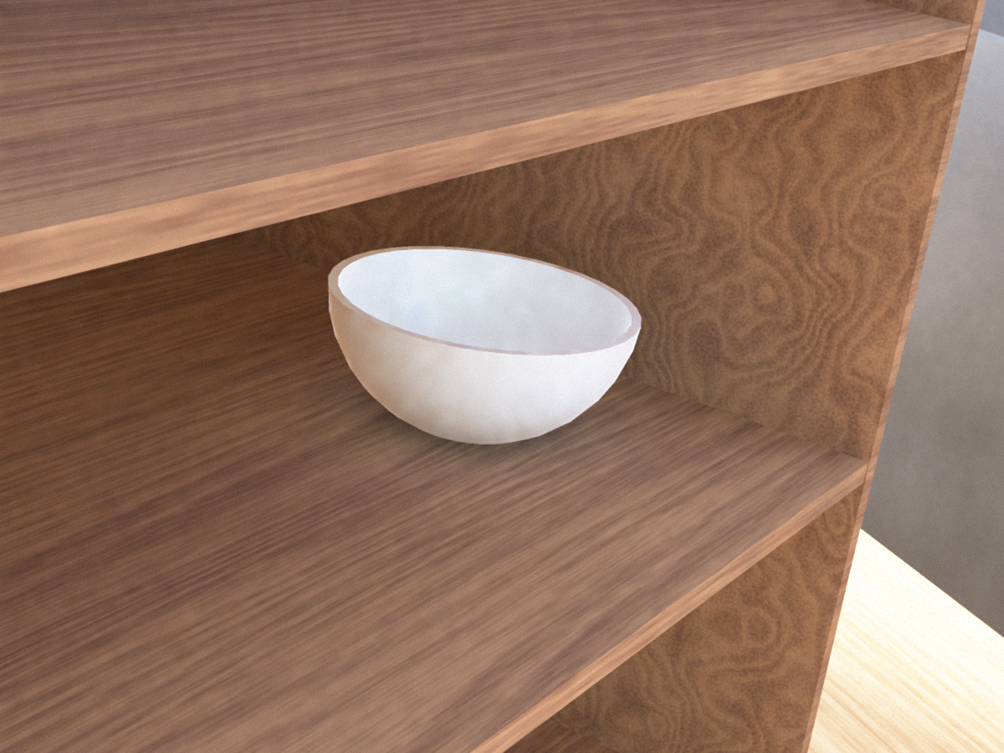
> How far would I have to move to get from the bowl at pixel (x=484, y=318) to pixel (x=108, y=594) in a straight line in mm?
195 millimetres
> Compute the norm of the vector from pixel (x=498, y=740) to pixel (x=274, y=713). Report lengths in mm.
49 millimetres
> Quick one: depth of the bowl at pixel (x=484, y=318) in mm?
575 millimetres
